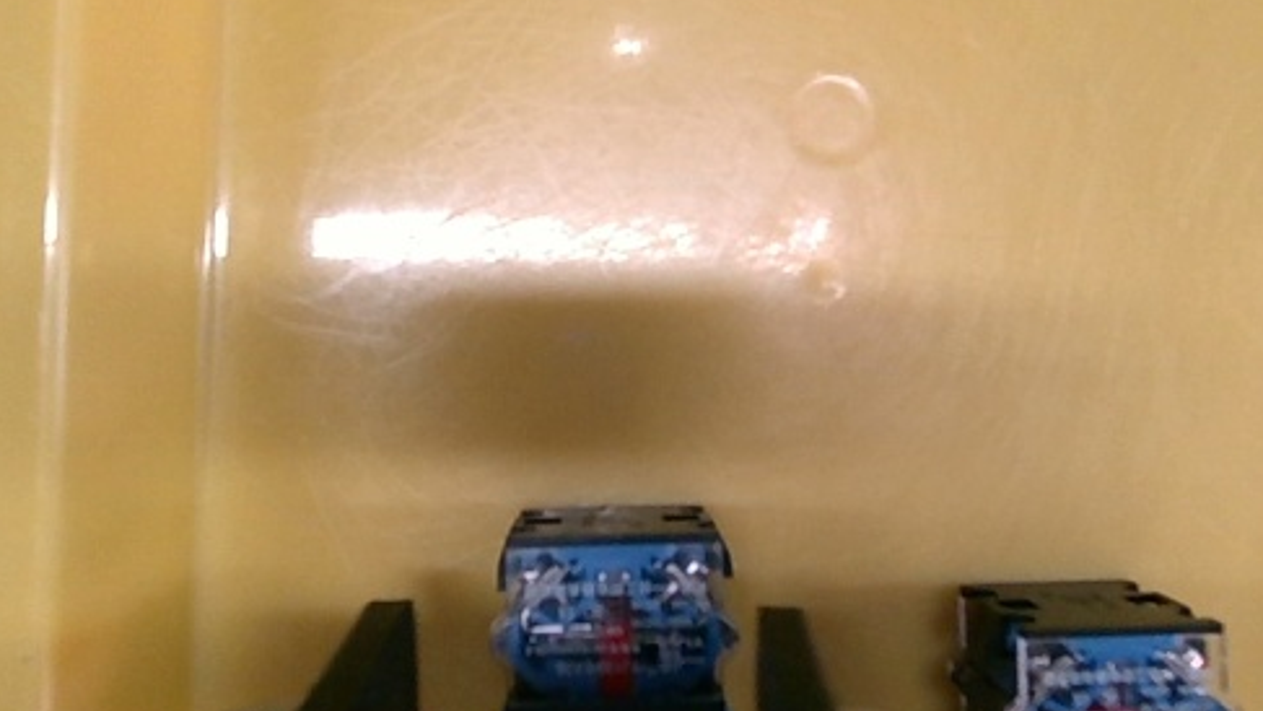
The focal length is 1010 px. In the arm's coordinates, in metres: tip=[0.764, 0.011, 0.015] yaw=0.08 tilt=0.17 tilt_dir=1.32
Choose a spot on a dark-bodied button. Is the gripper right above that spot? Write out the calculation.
Dark-bodied button: pixel (615, 642)
Going straight down, the gripper lands at: (591, 660)
Gap right in the picture ~ 0.004 m
Gap up in the picture ~ 0.008 m
Picture right, in the arm's axes = (cos(yaw), sin(yaw)) = (cos(0.08), sin(0.08)) = (0.997, 0.080)
Picture up, in the arm's axes = (-sin(yaw), cos(yaw)) = (-0.080, 0.997)
Move = gap right * picture right + gap up * picture up = 0.004 * (0.997, 0.080) + 0.008 * (-0.080, 0.997) = (0.003, 0.008) m
Goal = tip + move = (0.764, 0.011) + (0.003, 0.008) = (0.767, 0.019) m
Length of the move = sqrt(0.003**2 + 0.008**2) = 0.009 m
Lined up (within 0.02 m)? 0.009 < 0.02, so yes
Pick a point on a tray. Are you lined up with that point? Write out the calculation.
Tray: pixel (600, 58)
Going straight down, the gripper lands at: (591, 660)
Gap right in the picture ~ 0.003 m
Gap up in the picture ~ 0.102 m
Picture right, in the arm's axes = (cos(yaw), sin(yaw)) = (cos(0.08), sin(0.08)) = (0.997, 0.080)
Picture up, in the arm's axes = (-sin(yaw), cos(yaw)) = (-0.080, 0.997)
Move = gap right * picture right + gap up * picture up = 0.003 * (0.997, 0.080) + 0.102 * (-0.080, 0.997) = (-0.005, 0.102) m
Goal = tip + move = (0.764, 0.011) + (-0.005, 0.102) = (0.759, 0.113) m
Length of the move = sqrt((-0.005)**2 + 0.102**2) = 0.102 m
Lined up (within 0.02 m)? 0.102 >= 0.02, so no
